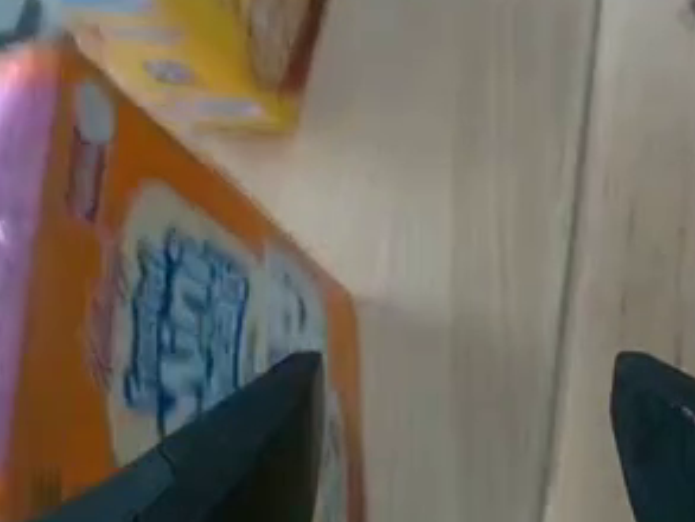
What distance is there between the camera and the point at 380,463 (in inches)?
7.82

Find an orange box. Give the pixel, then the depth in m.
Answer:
(1,323), 0.101 m

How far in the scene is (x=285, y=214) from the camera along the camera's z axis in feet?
0.781

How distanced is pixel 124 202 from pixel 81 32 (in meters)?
0.111

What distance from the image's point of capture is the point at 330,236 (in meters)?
0.229

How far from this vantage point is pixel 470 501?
186 millimetres

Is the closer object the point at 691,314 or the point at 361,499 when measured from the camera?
the point at 361,499

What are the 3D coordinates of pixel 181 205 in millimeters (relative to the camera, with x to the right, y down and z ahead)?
(-28, -9, 133)

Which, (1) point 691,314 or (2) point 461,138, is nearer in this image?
(2) point 461,138

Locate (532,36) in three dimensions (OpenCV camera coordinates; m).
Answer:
(0.056, -0.068, 0.228)

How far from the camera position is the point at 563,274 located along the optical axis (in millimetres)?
199

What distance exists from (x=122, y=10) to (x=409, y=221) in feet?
0.307

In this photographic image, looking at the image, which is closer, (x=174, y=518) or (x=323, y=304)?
(x=174, y=518)

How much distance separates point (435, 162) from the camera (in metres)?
0.225

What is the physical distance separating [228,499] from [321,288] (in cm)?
11.4

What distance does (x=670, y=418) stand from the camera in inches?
3.32

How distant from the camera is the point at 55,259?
0.108 metres
